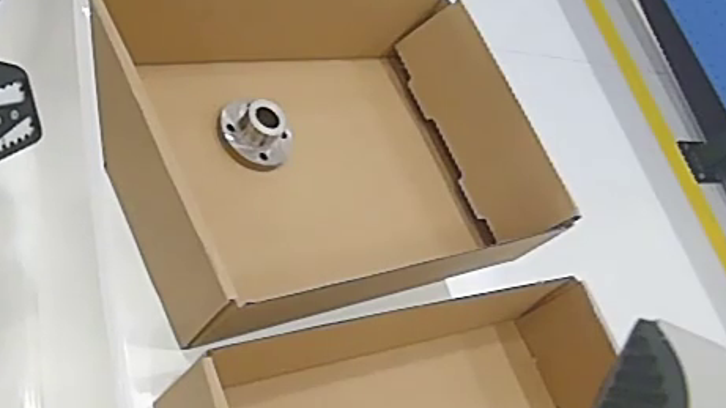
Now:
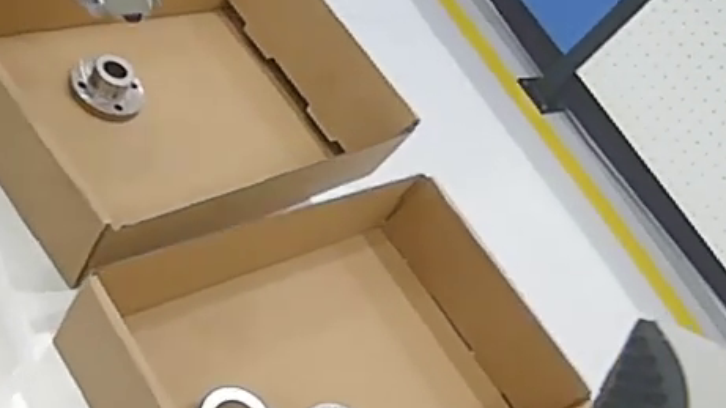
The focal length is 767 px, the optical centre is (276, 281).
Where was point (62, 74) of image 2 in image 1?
[210, 114]
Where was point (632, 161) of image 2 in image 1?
out of view
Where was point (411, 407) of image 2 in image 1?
out of view
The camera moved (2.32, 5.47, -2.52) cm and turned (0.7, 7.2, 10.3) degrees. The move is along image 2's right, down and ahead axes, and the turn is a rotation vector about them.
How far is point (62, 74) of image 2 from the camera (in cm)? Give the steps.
Match in image 1: (210, 114)
Lens distortion: small
Corrected for the turn = (210, 114) rotated by (-0.7, -7.2, -10.3) degrees = (83, 144)
Disparity in y = 144 - 74 = 70 px
Pixels from centre = 144 - 281 = -137 px
Depth = (focal length × move down - pixels from centre × move ahead) / disparity = (767 × 5.47 - (-137) × (-2.52)) / 70 = (4195.49 - 345.24) / 70 = 3850.25 / 70 = 55.0 cm
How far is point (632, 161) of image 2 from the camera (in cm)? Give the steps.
Match in image 1: out of view, so can't triangulate
Estimated depth ≈ 161.2 cm
